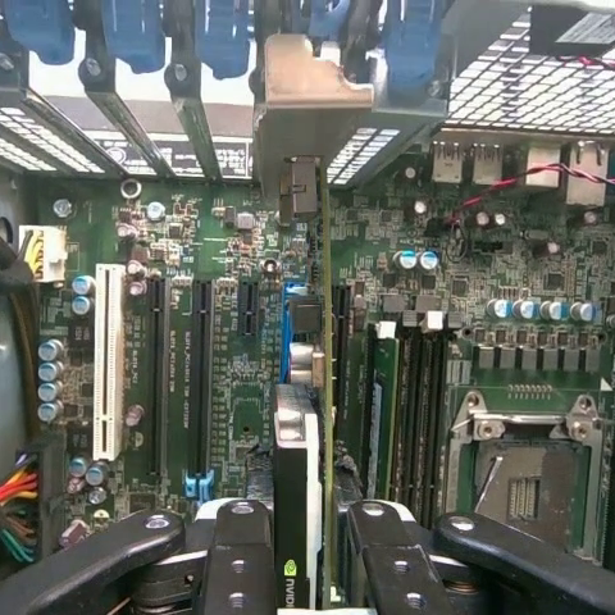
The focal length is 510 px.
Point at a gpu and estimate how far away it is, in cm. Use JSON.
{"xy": [300, 473], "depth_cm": 12.2}
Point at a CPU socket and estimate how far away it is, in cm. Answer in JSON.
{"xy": [524, 460], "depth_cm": 24.1}
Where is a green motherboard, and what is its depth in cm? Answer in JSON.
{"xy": [210, 320], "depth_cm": 22.8}
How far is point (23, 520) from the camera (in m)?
0.207
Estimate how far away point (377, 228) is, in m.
0.232
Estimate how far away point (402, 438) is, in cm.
23.7
